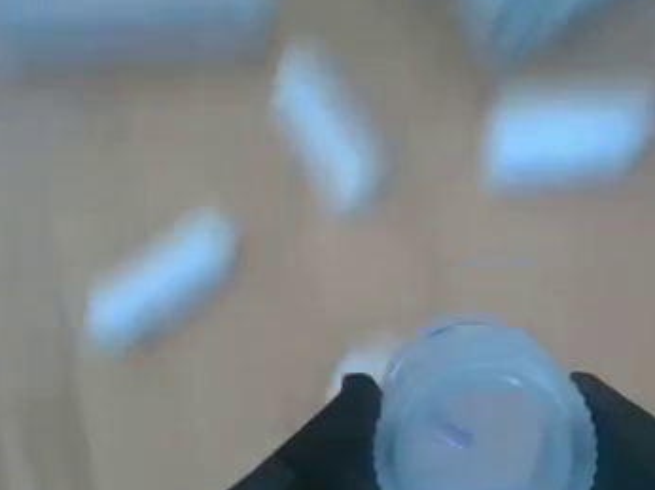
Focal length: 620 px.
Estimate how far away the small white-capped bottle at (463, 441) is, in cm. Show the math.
True size ≈ 3.0 cm
Endpoints: (377, 430), (597, 458)
Size in pixels = sqrt((597 - 377)^2 + (458 - 430)^2) = 222 px
Depth = focal length * true size / size in pixels = 620 * 3.0 / 222 = 8.4 cm
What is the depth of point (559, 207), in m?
0.32
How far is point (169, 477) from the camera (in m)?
0.32
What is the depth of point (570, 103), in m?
0.30
